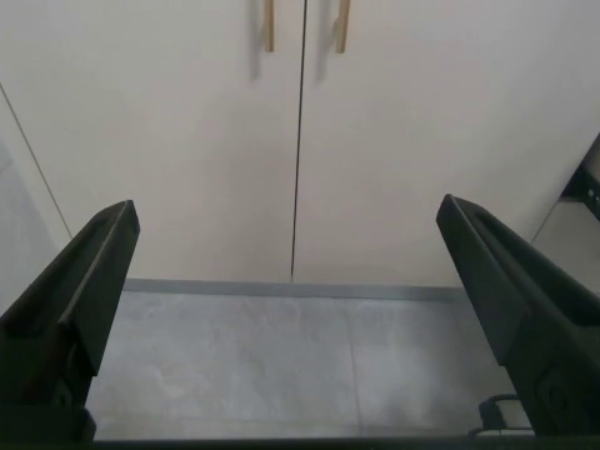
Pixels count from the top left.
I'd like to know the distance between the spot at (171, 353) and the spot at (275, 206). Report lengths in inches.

Around 16.1 inches

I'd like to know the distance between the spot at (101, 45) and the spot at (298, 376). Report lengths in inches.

Around 26.2 inches

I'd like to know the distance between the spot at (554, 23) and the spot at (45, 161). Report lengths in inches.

Around 28.1 inches

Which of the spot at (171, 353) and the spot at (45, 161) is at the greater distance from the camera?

The spot at (171, 353)

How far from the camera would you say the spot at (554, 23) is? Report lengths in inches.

Around 19.3 inches

